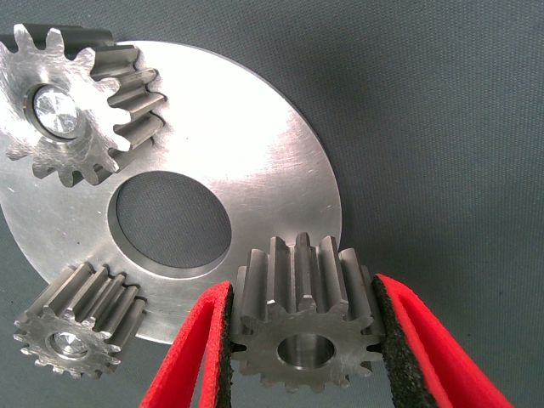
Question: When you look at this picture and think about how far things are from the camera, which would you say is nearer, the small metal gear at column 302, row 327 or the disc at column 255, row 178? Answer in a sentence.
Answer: In this photo, of the small metal gear at column 302, row 327 and the disc at column 255, row 178, the one closer to the camera is the small metal gear.

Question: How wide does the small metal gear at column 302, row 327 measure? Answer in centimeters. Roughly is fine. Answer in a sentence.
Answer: Measured across, the small metal gear at column 302, row 327 comes to 4 cm.

